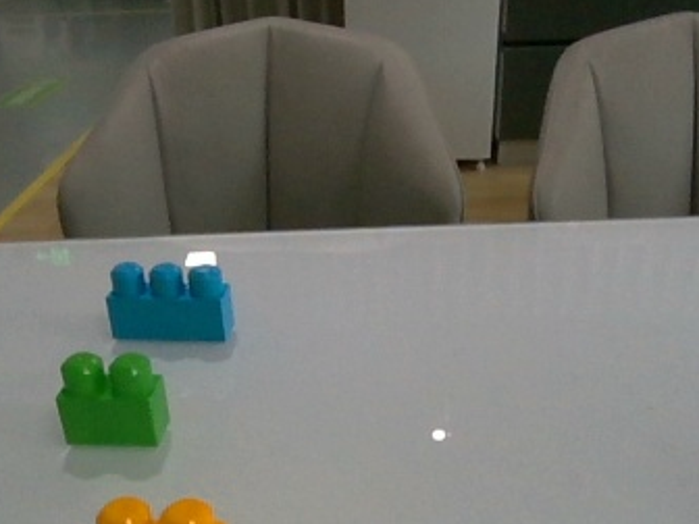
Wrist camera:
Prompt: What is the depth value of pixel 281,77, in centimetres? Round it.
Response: 103 cm.

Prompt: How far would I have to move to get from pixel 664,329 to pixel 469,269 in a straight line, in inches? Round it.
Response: 8 in.

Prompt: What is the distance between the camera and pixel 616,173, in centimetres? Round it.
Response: 105 cm.

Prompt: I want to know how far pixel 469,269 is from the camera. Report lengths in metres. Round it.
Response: 0.81 m.

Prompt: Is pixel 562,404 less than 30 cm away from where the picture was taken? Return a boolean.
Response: False

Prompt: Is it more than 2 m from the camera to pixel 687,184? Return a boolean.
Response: False

